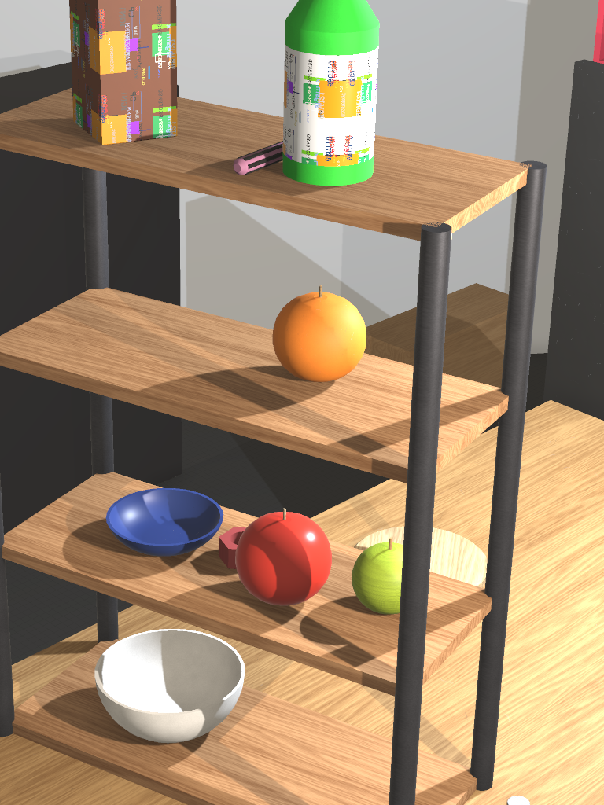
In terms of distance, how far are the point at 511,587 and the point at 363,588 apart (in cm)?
49.1

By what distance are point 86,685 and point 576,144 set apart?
946mm

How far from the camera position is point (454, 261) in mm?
4042

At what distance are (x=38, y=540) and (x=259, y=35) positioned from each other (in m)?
2.35

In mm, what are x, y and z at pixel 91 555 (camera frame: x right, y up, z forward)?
(-187, -136, 1542)

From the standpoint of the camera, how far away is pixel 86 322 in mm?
1525

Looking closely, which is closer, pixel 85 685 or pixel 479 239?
pixel 85 685

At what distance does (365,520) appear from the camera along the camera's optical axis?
6.638ft

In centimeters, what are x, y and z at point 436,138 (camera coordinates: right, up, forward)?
(30.3, 59.2, 390.2)

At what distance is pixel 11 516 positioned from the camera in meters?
3.28

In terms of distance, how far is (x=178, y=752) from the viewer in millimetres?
1601

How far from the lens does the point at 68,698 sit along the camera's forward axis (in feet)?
5.49

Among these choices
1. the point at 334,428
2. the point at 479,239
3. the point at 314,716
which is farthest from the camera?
the point at 479,239

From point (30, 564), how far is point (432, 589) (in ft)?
1.17

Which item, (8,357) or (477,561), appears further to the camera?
(477,561)

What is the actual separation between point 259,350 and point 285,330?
0.299 ft

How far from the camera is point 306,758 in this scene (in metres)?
1.60

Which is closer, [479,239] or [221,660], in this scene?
[221,660]

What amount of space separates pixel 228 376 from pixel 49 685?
0.44 meters

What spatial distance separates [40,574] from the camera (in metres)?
3.23

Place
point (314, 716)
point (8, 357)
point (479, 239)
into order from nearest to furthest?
point (8, 357) < point (314, 716) < point (479, 239)

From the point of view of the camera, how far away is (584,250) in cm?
221.4

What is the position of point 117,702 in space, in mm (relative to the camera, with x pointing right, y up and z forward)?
(-167, -271, 1570)
